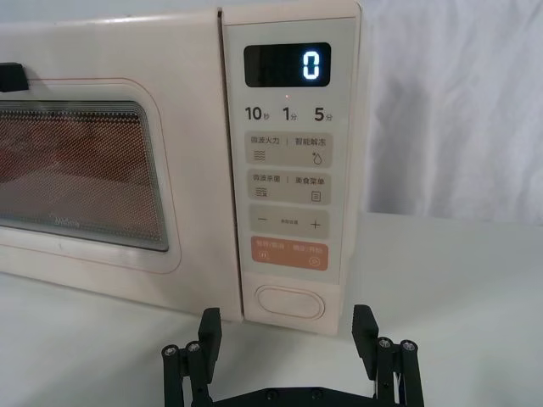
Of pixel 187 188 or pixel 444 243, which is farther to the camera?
pixel 444 243

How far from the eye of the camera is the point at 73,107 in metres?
0.255

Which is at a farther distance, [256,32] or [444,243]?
[444,243]

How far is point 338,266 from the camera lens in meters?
0.243

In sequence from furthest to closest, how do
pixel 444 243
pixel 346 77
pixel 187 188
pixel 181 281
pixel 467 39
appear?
pixel 467 39 → pixel 444 243 → pixel 181 281 → pixel 187 188 → pixel 346 77

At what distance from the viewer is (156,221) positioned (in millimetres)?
281

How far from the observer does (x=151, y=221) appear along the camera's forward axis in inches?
11.12

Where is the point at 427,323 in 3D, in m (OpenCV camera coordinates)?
(0.142, 0.107, 0.302)

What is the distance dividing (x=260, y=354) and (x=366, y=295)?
5.01 inches

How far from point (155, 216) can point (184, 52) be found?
0.437ft

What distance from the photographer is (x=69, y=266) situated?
13.03 inches

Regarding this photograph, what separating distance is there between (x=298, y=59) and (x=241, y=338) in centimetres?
22.6

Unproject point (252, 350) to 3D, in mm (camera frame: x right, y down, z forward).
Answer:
(-15, 121, 278)

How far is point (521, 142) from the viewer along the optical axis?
492mm

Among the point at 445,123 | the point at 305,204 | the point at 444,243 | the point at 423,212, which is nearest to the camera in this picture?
the point at 305,204

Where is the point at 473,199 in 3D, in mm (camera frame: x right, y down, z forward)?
(332, -10, 542)

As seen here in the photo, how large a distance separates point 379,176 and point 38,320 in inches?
19.86

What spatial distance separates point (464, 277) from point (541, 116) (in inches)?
11.53

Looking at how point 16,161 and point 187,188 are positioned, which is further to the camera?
point 16,161

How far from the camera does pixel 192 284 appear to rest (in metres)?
0.292

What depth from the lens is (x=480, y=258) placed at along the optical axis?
1.289 feet

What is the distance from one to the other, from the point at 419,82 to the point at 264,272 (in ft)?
1.323

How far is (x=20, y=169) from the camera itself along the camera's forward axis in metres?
0.300
